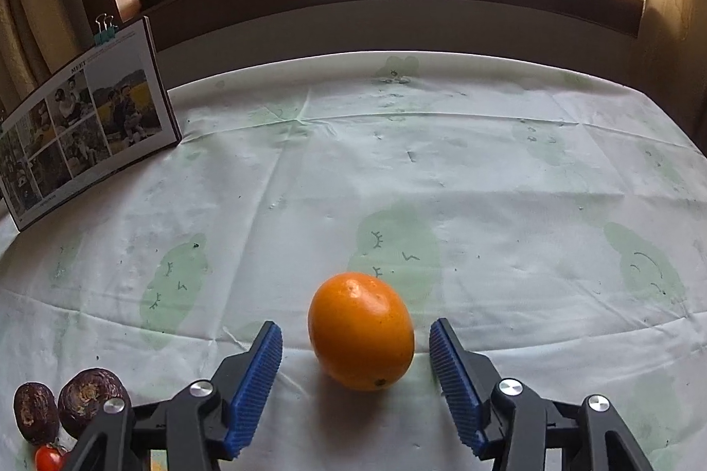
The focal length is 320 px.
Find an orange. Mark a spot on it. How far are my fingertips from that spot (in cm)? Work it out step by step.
Where the fingertips would meet: at (358, 332), depth ~ 12.9 cm
Orange: at (359, 327), depth ~ 9.8 cm
Ahead = object depth - fingertip depth = 9.8 - 12.9 = -3.1 cm
Right of the fingertips ~ 0.0 cm
Down from the fingertips ~ -1.1 cm
Distance = sqrt(ahead**2 + right**2 + down**2) = sqrt((-3.1)**2 + 0.0**2 + (-1.1)**2) = 3.3 cm
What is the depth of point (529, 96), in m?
0.25
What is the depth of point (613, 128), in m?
0.21
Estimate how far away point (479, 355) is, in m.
0.09
